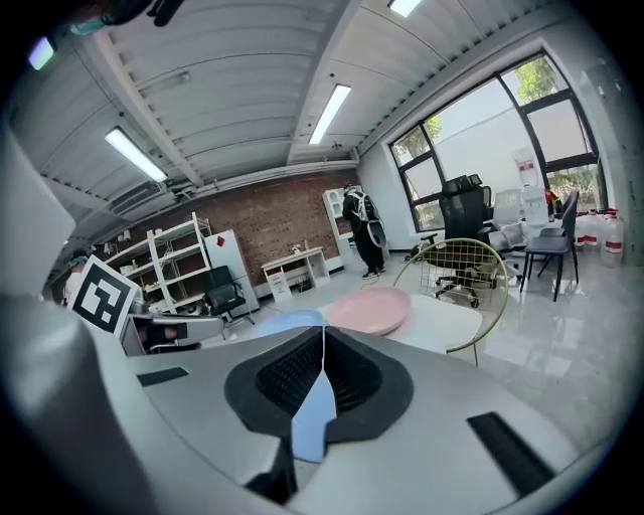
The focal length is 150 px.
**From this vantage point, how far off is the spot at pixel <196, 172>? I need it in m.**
Close to 2.16m.

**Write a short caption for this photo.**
Gripper's view of a bright office workspace

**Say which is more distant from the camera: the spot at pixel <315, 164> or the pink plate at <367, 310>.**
The spot at pixel <315, 164> sits farther back.

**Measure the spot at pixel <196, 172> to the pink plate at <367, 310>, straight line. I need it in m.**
Straight line: 3.48m.

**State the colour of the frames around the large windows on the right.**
The window frames are black.

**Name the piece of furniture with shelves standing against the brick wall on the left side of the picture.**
A white shelving unit

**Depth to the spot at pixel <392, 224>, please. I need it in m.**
The depth is 3.39m.

